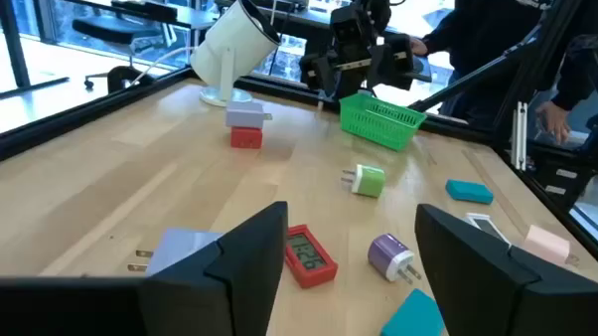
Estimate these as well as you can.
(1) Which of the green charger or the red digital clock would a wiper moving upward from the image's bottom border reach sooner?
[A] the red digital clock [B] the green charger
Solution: A
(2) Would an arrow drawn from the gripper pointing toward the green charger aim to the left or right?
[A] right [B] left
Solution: A
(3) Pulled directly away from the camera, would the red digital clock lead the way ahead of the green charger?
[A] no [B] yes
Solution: A
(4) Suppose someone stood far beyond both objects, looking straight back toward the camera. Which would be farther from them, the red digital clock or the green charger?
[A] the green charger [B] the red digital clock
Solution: B
